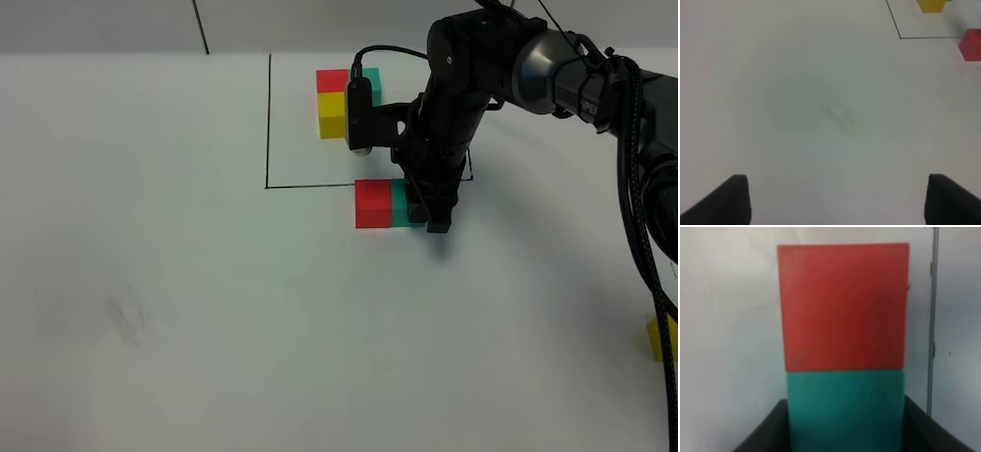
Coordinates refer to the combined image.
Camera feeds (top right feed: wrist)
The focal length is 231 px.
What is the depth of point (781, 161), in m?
0.334
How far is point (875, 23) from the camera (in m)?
0.521
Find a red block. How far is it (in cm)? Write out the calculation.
Pixel: (971, 44)
Endpoints: (969, 29), (969, 61)
Size in pixels = 61 − 29 = 32 px
True size ≈ 6.2 cm
Depth = focal length × true size / size in pixels = 231 × 6.2 / 32 = 44.8 cm
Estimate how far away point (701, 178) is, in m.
0.316
